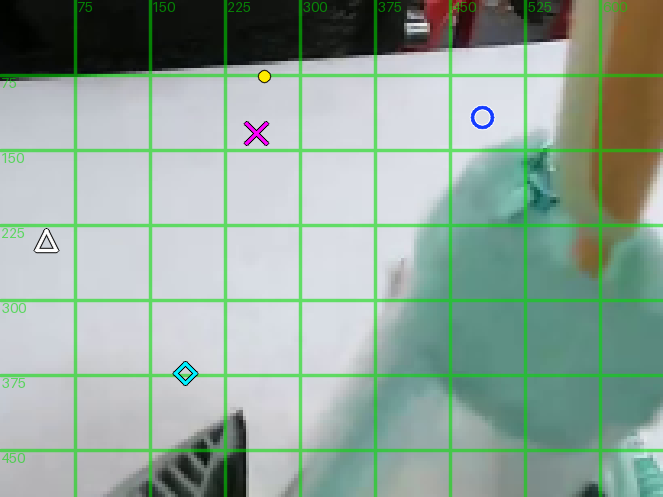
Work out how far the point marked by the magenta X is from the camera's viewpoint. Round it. The camera is 17 inches from the point marked by the magenta X.
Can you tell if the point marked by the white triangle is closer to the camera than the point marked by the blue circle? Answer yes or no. Yes
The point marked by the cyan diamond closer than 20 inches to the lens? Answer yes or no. Yes
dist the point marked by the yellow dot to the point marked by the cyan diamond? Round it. Around 9 inches, point to point.
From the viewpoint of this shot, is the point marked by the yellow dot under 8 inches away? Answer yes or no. No
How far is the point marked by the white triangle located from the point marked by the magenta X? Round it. Best guess: 6 inches.
